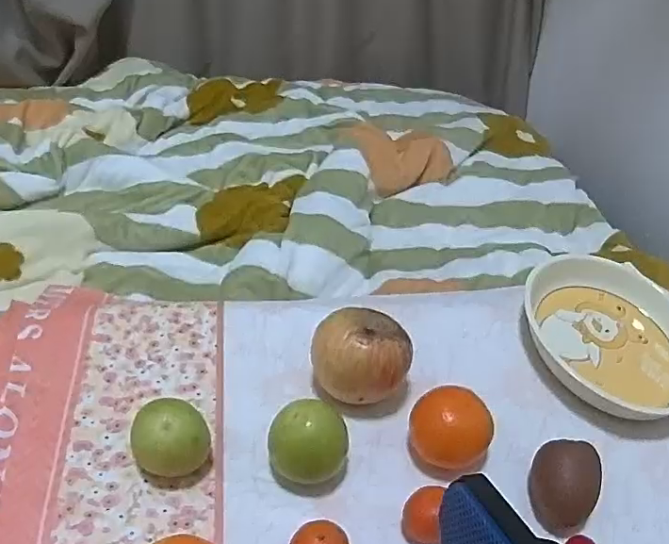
Q: Okay, the surface at (267, 171) versus the surface at (312, 480): which one's closer to the camera?
A: The surface at (312, 480)
Q: what's the real distance the surface at (330, 432) to the surface at (493, 182)
Roughly is fine.
A: 851 mm
Q: Please compute the straight-line distance between the surface at (429, 488) and the surface at (312, 480). Roughly is fine.
A: 75 mm
Q: What depth would a depth sensor at the camera report for the surface at (330, 432)? Roughly is fine.
A: 350 mm
